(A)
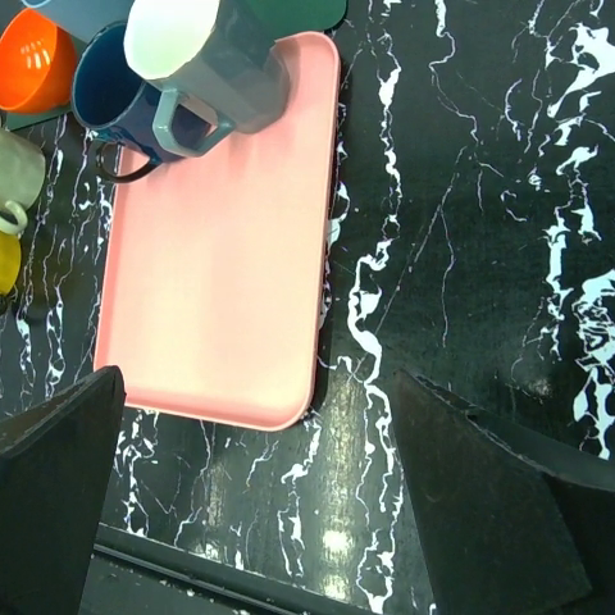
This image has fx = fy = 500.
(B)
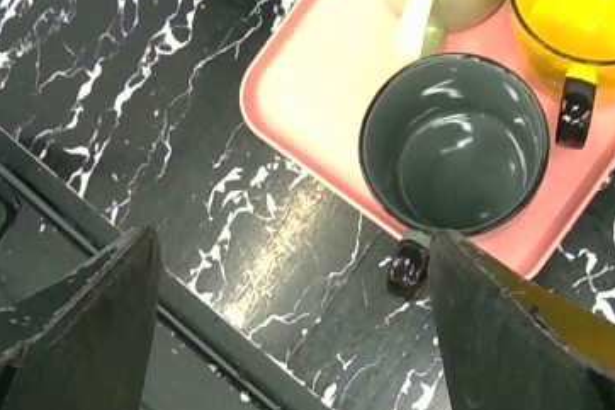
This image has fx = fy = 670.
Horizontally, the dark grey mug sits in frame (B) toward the right.
